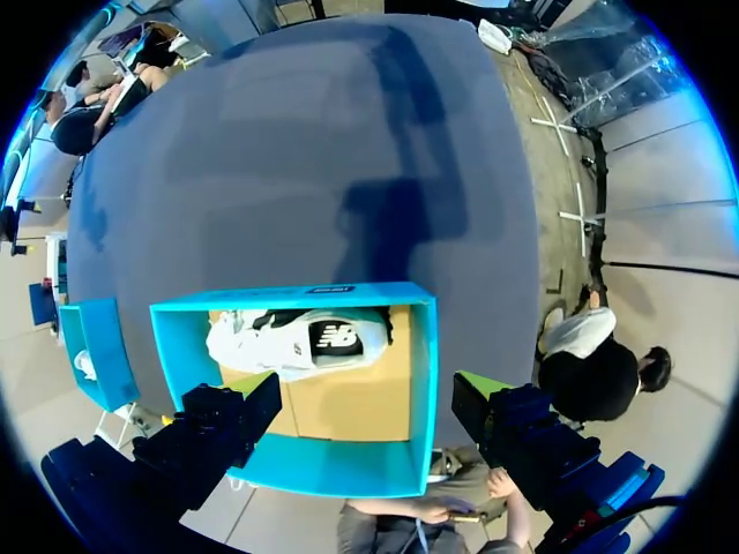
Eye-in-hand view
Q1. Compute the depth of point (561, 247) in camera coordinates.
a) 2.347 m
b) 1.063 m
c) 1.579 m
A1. b

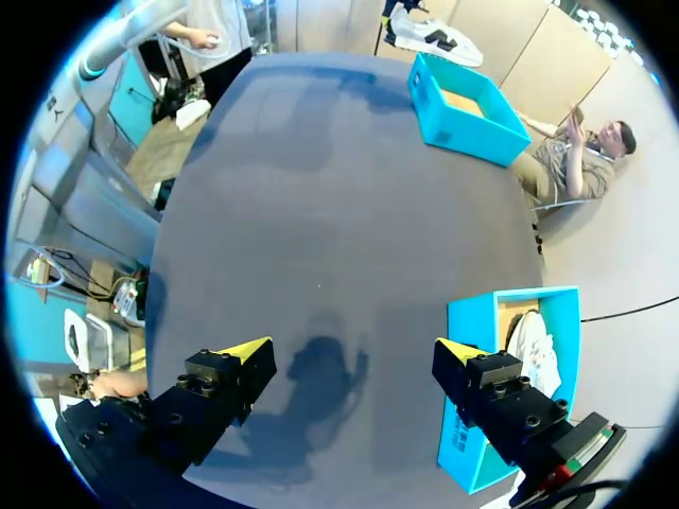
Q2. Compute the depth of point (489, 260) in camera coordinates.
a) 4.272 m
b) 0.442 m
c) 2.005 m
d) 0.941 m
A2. b

